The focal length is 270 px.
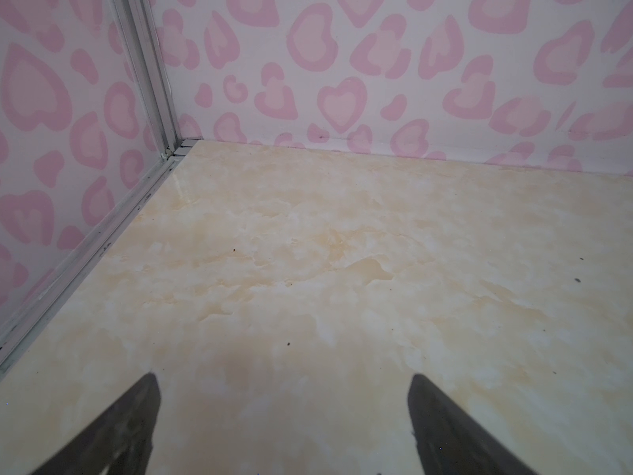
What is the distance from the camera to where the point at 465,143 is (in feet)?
1.466

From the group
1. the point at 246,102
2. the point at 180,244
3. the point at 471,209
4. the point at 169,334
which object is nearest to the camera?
the point at 169,334

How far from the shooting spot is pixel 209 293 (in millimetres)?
227

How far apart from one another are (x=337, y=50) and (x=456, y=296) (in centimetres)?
32.6

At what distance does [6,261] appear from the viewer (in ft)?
0.726

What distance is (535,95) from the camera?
1.325 feet

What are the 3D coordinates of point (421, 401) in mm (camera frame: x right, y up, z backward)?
(33, -49, -90)

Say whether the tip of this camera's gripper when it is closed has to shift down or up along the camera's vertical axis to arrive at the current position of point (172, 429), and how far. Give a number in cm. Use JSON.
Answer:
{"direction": "down", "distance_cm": 6.3}

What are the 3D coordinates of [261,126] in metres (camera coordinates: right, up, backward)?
(-0.096, 0.175, -0.440)

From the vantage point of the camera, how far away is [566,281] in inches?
11.09

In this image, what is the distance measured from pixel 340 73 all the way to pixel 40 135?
374mm

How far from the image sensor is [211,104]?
419 millimetres

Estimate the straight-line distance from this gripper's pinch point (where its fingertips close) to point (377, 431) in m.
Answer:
0.115

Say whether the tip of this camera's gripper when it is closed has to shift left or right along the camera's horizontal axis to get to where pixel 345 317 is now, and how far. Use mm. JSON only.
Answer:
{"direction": "right", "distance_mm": 36}

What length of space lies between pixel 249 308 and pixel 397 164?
0.299 m

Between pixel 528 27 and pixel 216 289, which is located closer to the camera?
pixel 216 289

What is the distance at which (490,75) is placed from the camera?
0.388 metres

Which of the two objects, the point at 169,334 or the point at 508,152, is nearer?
the point at 169,334

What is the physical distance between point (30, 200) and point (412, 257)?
40.0cm

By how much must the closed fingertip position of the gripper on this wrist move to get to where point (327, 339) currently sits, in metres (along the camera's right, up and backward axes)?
(0.021, -0.024, -0.119)

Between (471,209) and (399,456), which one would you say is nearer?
(399,456)

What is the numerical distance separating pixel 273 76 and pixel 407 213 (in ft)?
0.883

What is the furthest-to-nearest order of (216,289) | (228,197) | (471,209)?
(471,209)
(228,197)
(216,289)

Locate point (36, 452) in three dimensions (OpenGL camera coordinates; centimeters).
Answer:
(-16.9, -12.1, -13.8)

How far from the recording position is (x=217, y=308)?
21.8 cm

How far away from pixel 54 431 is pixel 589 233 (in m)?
0.509

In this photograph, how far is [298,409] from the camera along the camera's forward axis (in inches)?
6.94
